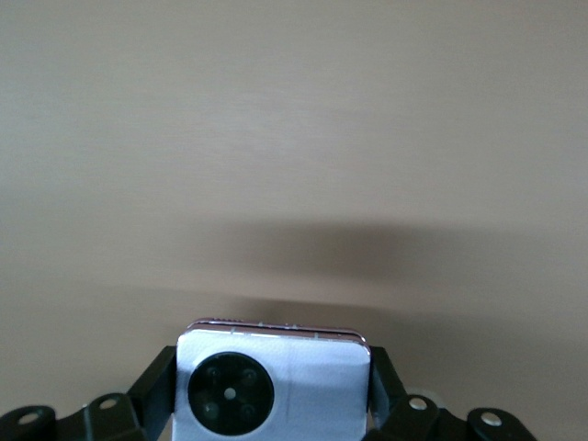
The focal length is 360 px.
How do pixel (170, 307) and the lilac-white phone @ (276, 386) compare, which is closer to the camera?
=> the lilac-white phone @ (276, 386)
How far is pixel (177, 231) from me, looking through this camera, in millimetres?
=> 208 millimetres
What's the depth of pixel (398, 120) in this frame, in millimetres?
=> 193 millimetres
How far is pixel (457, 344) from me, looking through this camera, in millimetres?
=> 207 millimetres
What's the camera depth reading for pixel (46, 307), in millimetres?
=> 219 millimetres
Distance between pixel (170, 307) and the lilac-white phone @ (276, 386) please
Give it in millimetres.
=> 108 millimetres
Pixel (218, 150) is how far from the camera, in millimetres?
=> 201 millimetres
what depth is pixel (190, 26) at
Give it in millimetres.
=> 194 millimetres
